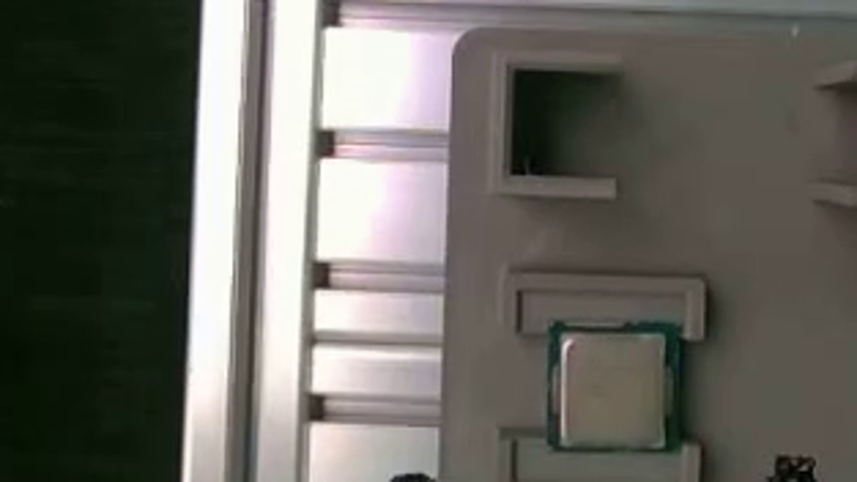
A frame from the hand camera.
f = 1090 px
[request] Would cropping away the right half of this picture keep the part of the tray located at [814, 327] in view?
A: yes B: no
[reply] B
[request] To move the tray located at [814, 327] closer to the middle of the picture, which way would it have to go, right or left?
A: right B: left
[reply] B
